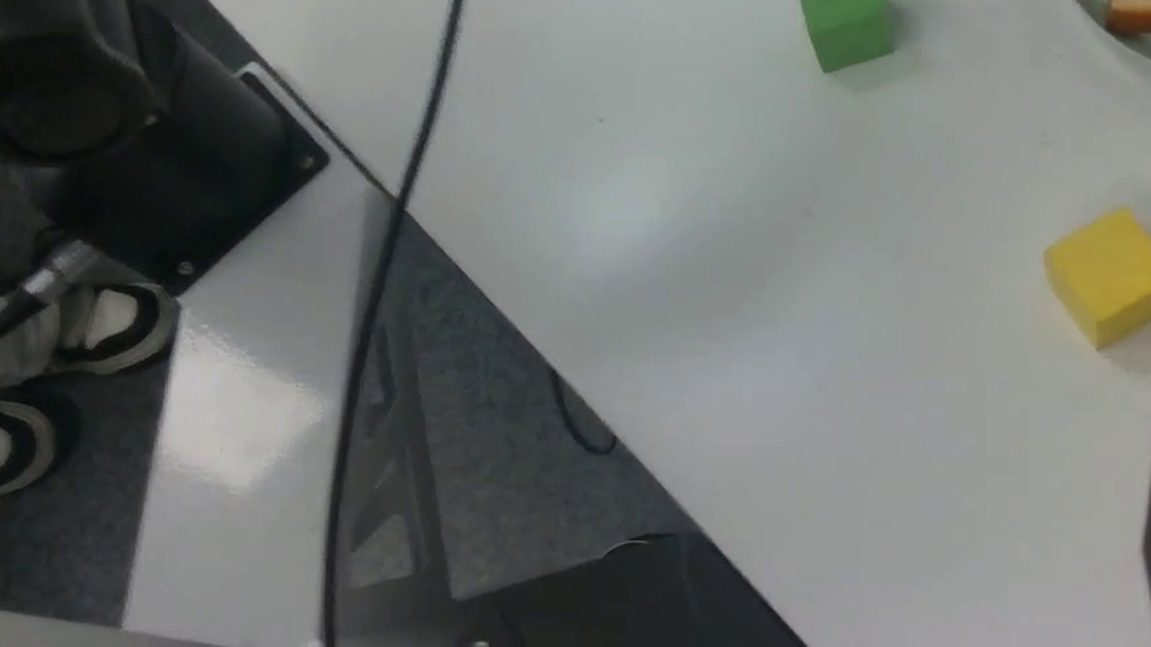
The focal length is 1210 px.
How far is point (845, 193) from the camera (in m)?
0.534
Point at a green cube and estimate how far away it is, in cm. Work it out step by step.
Location: (843, 12)
Edges: (805, 25), (886, 0)
Size in the image = √((886 − 805)² + (25 − 0)²) = 85 px
Actual size ≈ 3.7 cm
Depth = focal length × actual size / size in the image = 1210 × 3.7 / 85 = 52.7 cm
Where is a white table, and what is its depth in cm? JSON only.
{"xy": [678, 220], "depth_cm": 55.0}
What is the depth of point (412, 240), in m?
0.603
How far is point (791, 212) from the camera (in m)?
0.536
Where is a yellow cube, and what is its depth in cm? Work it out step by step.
Location: (1111, 277)
Edges: (1080, 228), (1145, 324)
Size in the image = √((1145 − 1080)² + (324 − 228)²) = 116 px
Actual size ≈ 4.5 cm
Depth = focal length × actual size / size in the image = 1210 × 4.5 / 116 = 46.9 cm
